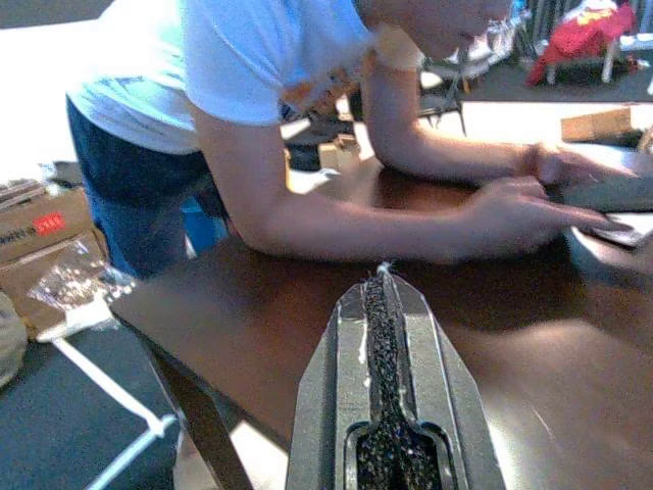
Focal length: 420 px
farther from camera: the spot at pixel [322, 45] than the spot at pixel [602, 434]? yes
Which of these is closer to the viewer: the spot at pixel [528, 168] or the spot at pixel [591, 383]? spot at pixel [591, 383]
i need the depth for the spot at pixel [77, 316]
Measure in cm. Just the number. 138.2
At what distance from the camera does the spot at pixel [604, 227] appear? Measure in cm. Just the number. 39.2
